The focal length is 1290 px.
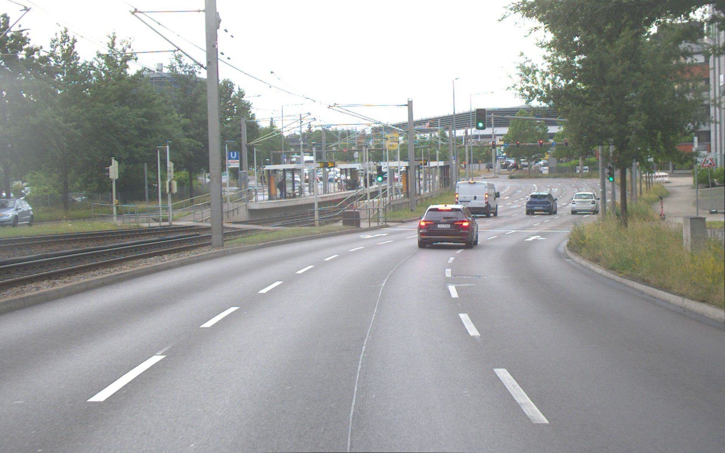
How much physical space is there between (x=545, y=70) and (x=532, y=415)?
28792 millimetres

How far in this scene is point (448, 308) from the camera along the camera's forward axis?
1894 centimetres

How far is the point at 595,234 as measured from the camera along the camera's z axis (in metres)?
36.3

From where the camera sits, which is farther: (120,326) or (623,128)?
(623,128)

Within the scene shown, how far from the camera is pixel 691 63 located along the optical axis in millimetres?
34729

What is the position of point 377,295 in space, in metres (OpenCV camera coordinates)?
(0.28, 1.19, 21.22)

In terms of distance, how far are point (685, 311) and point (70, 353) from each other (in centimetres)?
956

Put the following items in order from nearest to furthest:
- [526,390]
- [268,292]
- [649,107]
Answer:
[526,390] → [268,292] → [649,107]

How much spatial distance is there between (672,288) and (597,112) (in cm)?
1535

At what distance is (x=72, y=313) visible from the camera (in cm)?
1730

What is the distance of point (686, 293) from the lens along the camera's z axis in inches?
792

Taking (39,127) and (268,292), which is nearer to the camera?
(268,292)

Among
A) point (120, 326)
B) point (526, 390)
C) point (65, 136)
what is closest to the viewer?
point (526, 390)

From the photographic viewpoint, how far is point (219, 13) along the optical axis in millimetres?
38585

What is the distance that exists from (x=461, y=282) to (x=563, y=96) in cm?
1345

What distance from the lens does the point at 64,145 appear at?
255 ft

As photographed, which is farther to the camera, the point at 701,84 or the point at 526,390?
the point at 701,84

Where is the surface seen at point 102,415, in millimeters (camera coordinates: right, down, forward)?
(-1836, 1371, 9210)

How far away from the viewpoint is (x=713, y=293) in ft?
61.2

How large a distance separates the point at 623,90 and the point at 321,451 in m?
29.3

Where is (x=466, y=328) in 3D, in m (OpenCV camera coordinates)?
(1.29, 1.29, 15.71)

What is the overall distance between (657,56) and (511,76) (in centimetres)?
447

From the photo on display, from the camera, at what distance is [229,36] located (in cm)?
3902
